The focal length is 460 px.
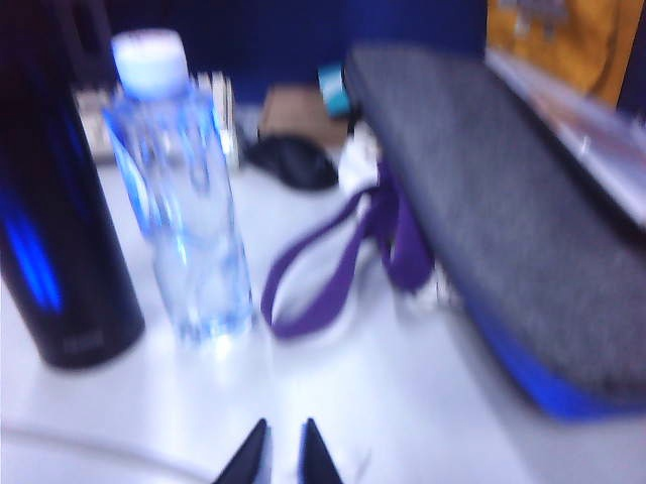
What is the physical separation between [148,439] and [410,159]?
243mm

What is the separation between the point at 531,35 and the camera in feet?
1.865

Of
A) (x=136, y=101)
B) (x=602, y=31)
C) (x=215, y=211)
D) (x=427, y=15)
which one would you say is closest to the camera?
(x=136, y=101)

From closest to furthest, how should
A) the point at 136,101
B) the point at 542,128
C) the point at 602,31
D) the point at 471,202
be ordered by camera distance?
the point at 136,101, the point at 471,202, the point at 542,128, the point at 602,31

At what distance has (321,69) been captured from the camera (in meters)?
0.677

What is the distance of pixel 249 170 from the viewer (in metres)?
0.520

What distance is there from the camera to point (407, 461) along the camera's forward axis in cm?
23.4

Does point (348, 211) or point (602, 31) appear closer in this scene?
point (348, 211)

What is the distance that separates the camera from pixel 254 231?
41.6 cm

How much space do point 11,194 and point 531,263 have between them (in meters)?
0.265

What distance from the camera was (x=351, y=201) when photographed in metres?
0.357

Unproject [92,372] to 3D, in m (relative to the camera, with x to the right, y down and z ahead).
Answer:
(-0.146, 0.081, 0.285)

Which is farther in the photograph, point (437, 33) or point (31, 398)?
point (437, 33)

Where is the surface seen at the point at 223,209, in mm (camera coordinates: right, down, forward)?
(-58, -17, 254)

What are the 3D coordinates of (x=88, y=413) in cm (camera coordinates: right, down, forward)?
(-13.6, 9.8, 26.0)

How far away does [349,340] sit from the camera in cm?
30.3

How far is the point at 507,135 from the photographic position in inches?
13.99

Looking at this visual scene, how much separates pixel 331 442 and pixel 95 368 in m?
0.154

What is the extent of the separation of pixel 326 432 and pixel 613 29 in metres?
0.514

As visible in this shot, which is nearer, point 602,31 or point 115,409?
point 115,409

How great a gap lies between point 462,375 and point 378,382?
2.03 inches

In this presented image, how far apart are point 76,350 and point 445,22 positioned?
2.021ft

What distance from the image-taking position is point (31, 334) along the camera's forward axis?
269 millimetres
